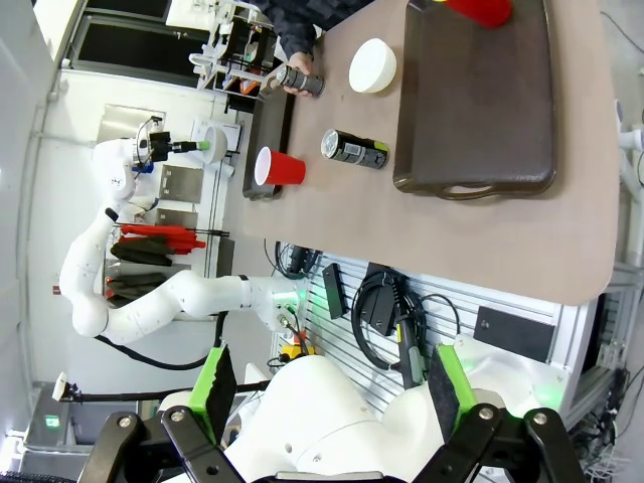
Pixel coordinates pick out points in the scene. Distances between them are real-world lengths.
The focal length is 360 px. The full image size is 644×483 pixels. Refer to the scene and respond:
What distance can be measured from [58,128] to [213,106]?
1987mm

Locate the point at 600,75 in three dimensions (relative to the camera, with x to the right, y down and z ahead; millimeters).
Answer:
(332, -208, 309)

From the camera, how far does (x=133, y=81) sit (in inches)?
145.22

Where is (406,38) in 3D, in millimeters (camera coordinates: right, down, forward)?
(150, -380, 572)

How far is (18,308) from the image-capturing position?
3083mm

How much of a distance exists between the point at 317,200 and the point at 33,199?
4.232 m

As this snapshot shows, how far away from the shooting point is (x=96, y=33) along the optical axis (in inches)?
130.69

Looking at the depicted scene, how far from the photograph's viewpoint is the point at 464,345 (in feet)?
2.071

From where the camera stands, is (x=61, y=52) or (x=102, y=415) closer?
(x=61, y=52)

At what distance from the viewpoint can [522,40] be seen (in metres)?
0.397

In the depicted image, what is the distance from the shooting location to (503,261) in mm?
439

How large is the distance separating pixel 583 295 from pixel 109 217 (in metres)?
1.107

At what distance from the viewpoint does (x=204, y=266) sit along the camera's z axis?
14.574ft

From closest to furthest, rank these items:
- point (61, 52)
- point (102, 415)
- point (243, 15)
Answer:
point (243, 15) < point (61, 52) < point (102, 415)

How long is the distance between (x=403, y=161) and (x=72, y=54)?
185.67 inches

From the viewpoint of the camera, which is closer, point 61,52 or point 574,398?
point 574,398

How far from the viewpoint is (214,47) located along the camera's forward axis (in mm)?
2853

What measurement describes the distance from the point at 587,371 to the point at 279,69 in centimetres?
129.5

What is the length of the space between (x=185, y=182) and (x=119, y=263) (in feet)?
4.199

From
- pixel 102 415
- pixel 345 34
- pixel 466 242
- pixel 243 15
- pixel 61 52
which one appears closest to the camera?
pixel 466 242

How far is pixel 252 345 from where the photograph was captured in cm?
350.3

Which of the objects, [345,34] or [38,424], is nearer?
[345,34]

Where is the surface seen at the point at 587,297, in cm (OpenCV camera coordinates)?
(29.8, 5.4, 33.3)
